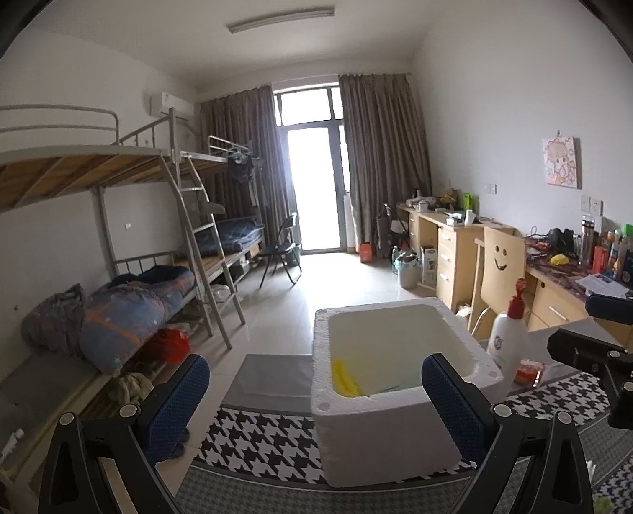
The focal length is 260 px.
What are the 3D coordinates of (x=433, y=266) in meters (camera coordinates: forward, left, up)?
(2.411, -1.171, -0.077)

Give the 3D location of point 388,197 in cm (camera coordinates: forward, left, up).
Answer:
(356.1, -102.9, 87.1)

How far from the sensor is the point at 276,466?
249mm

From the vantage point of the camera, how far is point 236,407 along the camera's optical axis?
36.0cm

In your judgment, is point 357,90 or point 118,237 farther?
point 357,90

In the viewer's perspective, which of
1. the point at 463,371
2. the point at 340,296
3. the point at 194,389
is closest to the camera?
the point at 194,389

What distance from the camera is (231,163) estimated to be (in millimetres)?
2626

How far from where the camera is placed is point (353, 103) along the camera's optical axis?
10.629 ft

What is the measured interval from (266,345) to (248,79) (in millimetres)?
3771

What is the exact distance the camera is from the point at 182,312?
2.16m

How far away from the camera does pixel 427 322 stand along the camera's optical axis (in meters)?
0.31

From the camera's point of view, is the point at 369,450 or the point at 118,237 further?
the point at 118,237

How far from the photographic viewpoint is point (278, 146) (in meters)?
3.49

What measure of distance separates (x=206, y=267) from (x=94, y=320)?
1.30 metres

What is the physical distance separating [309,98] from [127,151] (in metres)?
3.12

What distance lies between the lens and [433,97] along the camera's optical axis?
2641 mm

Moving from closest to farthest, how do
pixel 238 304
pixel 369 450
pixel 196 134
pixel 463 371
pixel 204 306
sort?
pixel 369 450 < pixel 463 371 < pixel 204 306 < pixel 238 304 < pixel 196 134

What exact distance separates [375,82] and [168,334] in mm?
3997

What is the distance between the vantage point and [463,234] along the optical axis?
1594 millimetres

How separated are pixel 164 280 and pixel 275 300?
119.9 cm

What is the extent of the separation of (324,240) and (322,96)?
2.31m

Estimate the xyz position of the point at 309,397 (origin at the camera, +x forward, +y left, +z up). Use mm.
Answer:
(381, 12, -230)

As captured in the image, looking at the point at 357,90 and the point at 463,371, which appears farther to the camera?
the point at 357,90
